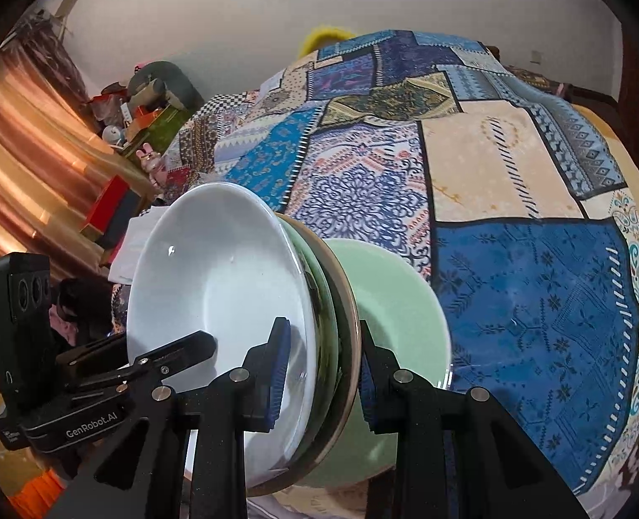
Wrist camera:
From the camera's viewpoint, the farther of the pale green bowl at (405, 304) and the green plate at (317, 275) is the pale green bowl.
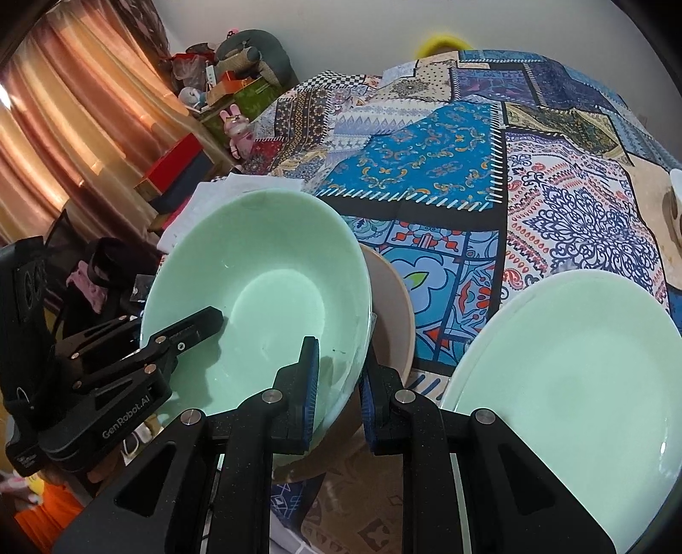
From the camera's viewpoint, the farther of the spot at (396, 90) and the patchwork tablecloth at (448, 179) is the spot at (396, 90).
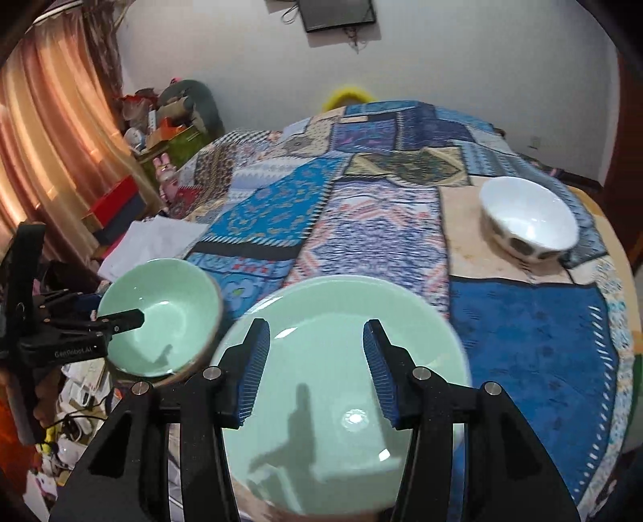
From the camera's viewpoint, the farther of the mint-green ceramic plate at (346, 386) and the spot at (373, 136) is the spot at (373, 136).
